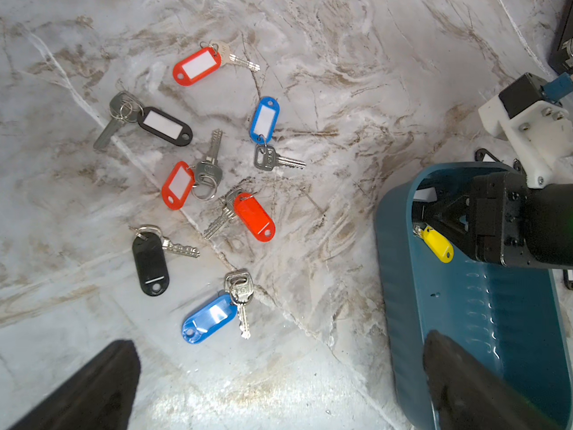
**Question:** Distance check: which is closer to the gripper's fingertips, the red-tagged key near (178, 185) or the silver key near (125, 107)?
**Answer:** red-tagged key

**Question:** With the blue-tagged key near (267, 112) as reference, answer right or left: where is the silver key near (125, 107) in the image?
**Answer:** left

**Question:** Which way, up or down in the image, would the red-tagged key near (178, 185) have to slide to end up at the blue-tagged key near (267, 112)?
**Answer:** up

